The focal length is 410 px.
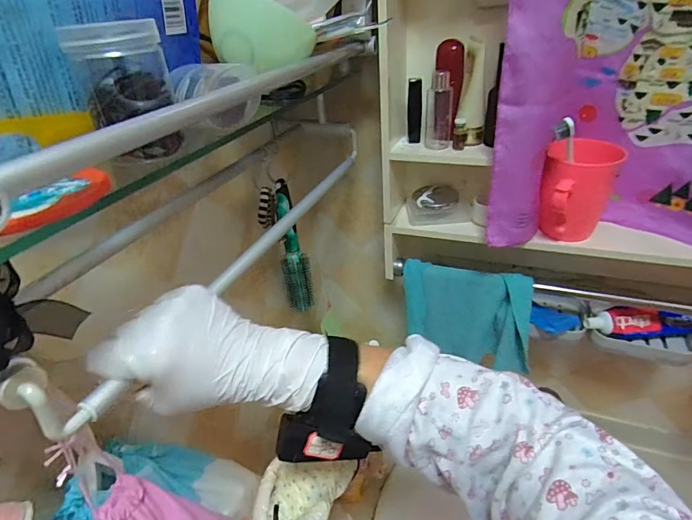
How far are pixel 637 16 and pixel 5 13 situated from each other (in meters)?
0.560

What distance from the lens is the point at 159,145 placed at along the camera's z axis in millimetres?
268

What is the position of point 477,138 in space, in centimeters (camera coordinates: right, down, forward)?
(17.8, -16.3, 54.9)

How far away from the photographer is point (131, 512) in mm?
313

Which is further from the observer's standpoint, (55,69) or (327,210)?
(327,210)

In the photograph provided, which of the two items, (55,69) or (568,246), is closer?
(55,69)

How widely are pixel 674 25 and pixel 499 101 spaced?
0.207 meters

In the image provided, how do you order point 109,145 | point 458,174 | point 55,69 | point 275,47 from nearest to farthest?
point 109,145 < point 55,69 < point 275,47 < point 458,174

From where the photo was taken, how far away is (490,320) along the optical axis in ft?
2.061

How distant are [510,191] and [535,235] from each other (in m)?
0.097

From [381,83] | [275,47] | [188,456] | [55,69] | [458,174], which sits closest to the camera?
[55,69]

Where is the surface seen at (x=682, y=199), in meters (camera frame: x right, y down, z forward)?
(0.421, -0.076, 0.509)

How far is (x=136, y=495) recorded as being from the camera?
12.47 inches

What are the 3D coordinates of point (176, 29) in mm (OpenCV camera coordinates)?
(-125, -170, 301)

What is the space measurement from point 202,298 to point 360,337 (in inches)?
25.31

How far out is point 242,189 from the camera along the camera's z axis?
0.554 meters

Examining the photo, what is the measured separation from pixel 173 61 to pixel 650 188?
58.1cm

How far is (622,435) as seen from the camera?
31.45 inches

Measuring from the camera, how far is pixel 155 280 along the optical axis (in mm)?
423

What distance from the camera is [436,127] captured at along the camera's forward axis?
21.68 inches

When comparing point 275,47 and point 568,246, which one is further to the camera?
point 568,246

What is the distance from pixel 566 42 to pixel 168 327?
0.442 metres

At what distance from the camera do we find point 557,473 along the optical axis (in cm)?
25.9
